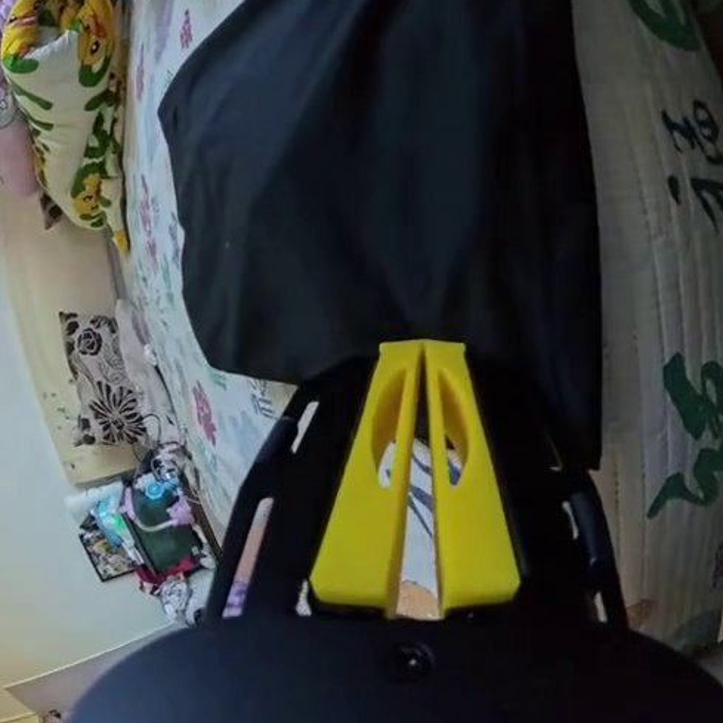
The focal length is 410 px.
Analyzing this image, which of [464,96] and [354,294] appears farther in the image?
[354,294]

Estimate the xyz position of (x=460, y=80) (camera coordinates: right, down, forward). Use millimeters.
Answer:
(32, -97, 120)

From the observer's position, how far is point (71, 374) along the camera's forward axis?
5.587 feet

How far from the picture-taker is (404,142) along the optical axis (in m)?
0.14

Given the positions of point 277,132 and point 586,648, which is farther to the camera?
point 277,132

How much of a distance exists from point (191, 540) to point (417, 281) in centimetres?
213.4

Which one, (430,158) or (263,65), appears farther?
(263,65)

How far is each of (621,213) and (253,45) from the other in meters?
0.21

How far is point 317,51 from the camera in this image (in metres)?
0.15

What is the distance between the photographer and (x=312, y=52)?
0.16 m

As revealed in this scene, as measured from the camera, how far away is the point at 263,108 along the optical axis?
192mm

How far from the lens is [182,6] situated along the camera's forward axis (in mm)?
343

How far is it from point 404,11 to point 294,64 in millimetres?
66

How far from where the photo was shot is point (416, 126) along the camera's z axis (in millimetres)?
138

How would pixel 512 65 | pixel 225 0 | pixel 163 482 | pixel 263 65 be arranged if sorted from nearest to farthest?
1. pixel 512 65
2. pixel 263 65
3. pixel 225 0
4. pixel 163 482

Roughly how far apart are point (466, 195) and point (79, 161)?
136.0 cm

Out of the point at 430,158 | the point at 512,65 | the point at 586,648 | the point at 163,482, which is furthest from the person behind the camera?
the point at 163,482

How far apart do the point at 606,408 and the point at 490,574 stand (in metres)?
0.09

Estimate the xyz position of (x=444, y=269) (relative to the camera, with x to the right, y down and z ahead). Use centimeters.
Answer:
(3.0, -3.3, 14.5)

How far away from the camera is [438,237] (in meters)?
0.14

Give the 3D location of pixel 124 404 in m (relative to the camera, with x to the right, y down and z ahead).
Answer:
(-1.099, 0.207, 1.770)

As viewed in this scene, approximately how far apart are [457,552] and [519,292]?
0.09 meters

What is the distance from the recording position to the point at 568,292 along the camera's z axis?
0.392ft
